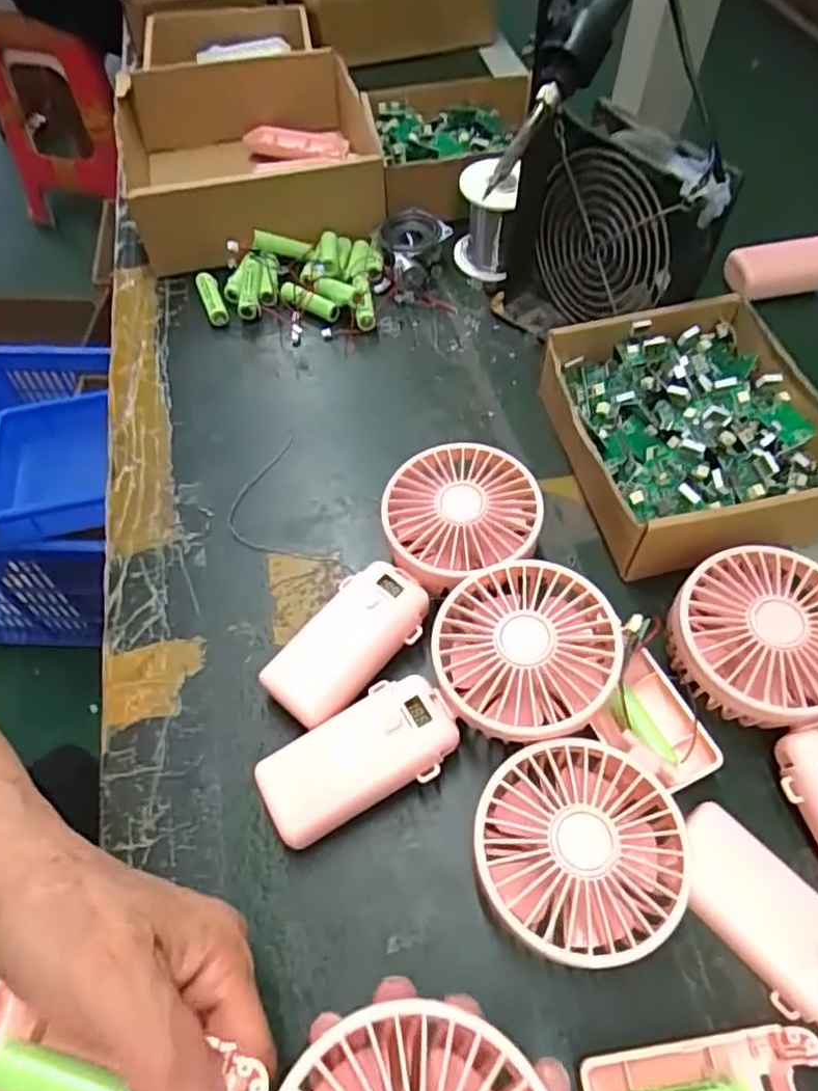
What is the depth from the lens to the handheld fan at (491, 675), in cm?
31.8
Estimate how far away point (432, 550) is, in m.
0.339
